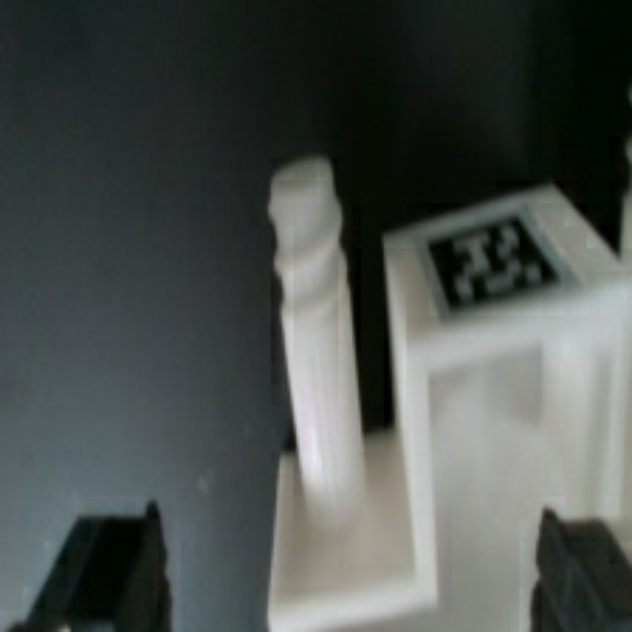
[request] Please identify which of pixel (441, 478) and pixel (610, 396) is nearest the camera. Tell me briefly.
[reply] Pixel (610, 396), by the look of it.
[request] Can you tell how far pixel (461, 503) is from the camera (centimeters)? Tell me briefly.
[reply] Looks like 12 cm.
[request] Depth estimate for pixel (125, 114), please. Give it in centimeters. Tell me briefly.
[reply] It's about 10 cm away.
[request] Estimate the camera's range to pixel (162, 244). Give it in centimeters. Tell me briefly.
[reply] Approximately 11 cm.
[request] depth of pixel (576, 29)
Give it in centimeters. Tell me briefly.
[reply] It's 10 cm away.
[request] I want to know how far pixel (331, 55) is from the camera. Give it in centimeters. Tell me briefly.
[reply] That's 10 cm.
